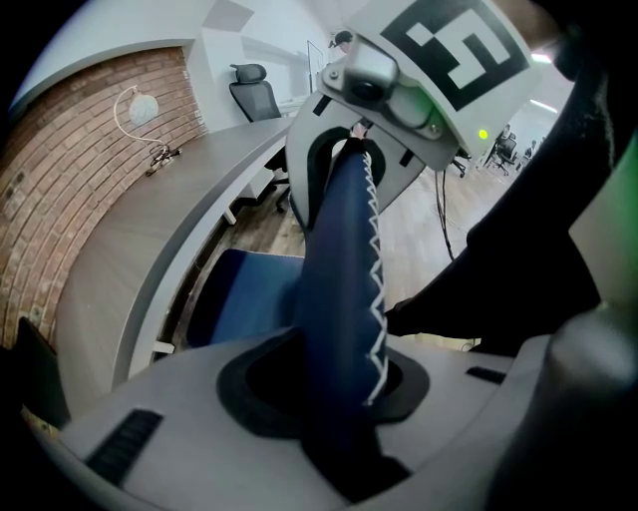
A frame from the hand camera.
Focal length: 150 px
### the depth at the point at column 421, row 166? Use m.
~0.09 metres

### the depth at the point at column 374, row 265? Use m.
~0.07 metres

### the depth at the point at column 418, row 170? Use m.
~0.09 metres

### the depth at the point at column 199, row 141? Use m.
~0.52 metres

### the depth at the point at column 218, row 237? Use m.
~1.08 metres

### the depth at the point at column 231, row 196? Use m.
~0.28 metres

